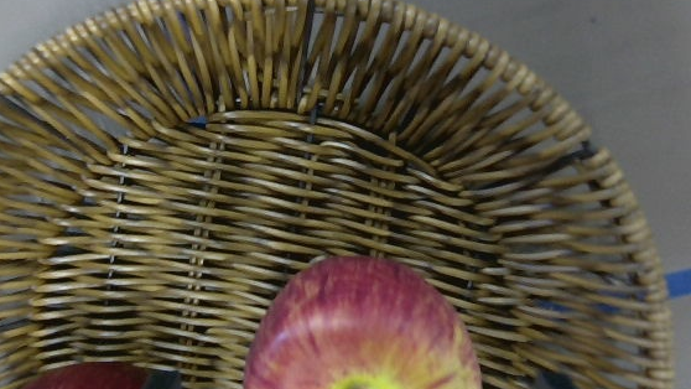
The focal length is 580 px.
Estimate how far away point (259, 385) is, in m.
0.17
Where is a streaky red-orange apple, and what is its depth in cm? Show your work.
Position in the image: (364, 379)
Edges: (245, 376), (479, 376)
Size in the image = 479 − 245 = 234 px
Actual size ≈ 6.8 cm
Distance from the camera = focal length × actual size ÷ size in the image = 580 × 6.8 ÷ 234 = 16.9 cm
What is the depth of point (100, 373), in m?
0.19
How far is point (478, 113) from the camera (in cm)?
18.8
